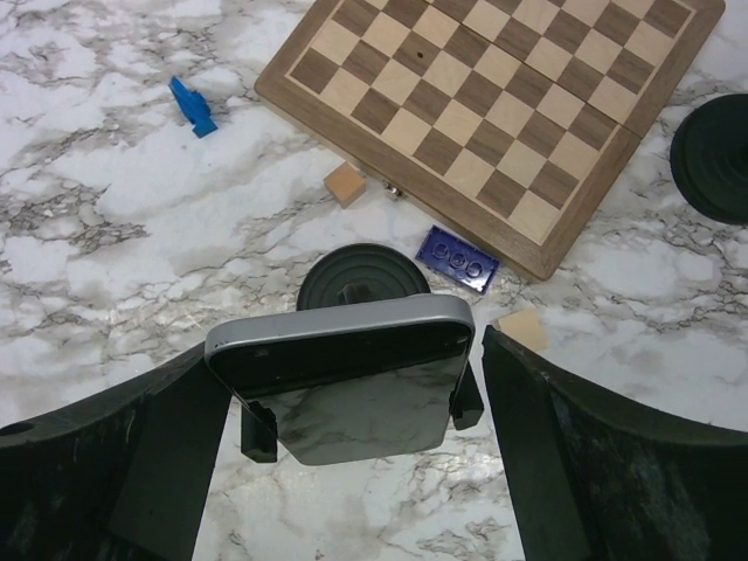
### What's the spacing between the jaw tips and the blue brick at pixel (461, 258)?
Approx. 24.5 cm.

### Is 4.2 cm more than the distance from the fingertips to the dark phone at pixel (345, 374)? Return a boolean.
True

